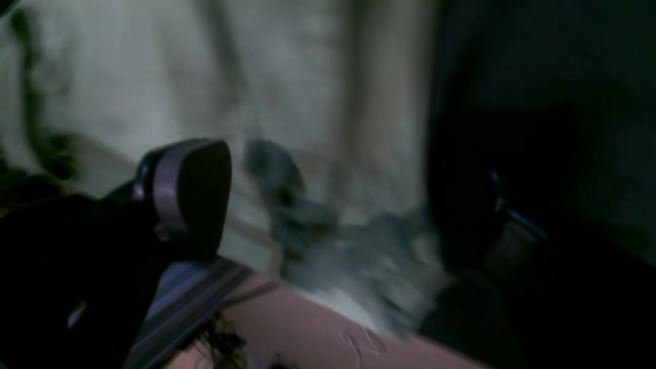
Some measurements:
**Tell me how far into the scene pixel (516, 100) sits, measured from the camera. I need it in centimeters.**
8.9

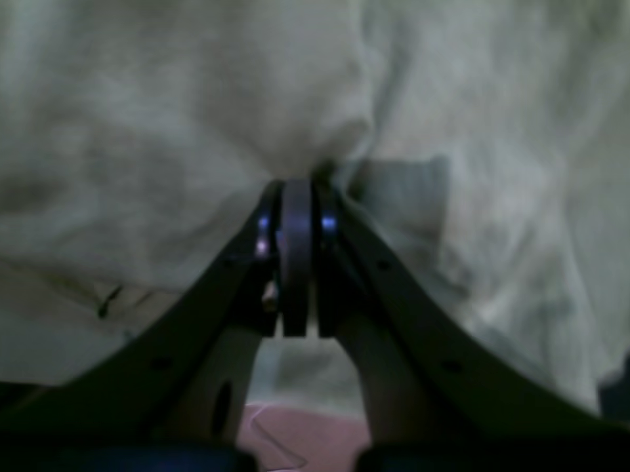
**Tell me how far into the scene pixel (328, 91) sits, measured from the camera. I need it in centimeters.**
11.0

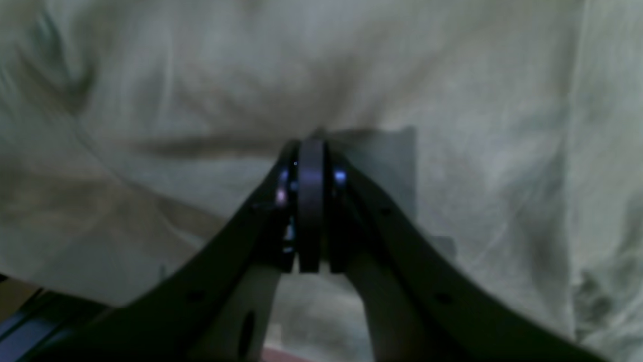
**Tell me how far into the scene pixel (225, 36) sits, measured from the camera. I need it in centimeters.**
11.1

